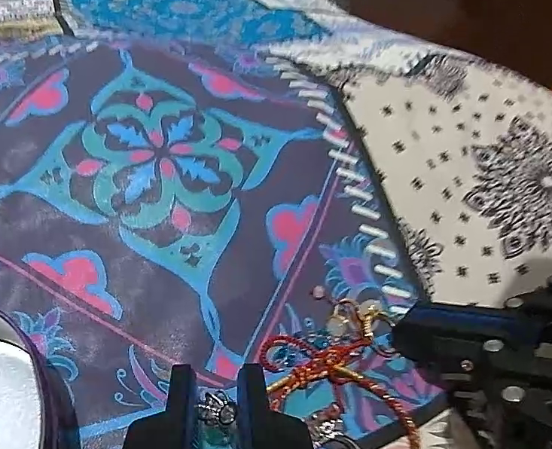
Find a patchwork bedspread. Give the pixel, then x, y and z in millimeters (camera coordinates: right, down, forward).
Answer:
(143,170), at (-54, -23, 184)

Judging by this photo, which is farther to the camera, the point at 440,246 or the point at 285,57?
the point at 285,57

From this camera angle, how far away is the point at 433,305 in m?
0.189

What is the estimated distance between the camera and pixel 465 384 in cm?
16.4

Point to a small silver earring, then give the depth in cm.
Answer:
[218, 409], 15.1 cm

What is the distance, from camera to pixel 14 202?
16.4 centimetres

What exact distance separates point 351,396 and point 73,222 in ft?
0.420

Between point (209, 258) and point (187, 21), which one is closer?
point (209, 258)

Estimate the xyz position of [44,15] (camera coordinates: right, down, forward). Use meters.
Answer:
(-0.217, -0.211, 0.379)

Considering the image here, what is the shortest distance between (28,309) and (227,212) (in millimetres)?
88

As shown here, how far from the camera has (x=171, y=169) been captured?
189mm

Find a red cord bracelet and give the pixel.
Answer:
(324, 370)

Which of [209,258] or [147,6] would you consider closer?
[209,258]

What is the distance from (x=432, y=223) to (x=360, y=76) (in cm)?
10.0

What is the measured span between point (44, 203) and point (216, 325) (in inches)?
3.31

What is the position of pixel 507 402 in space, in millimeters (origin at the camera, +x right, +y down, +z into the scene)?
(73, 52, 122)

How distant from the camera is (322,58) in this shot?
315 millimetres

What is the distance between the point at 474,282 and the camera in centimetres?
22.4

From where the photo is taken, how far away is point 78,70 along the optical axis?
204 mm

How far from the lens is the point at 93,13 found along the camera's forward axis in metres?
0.379
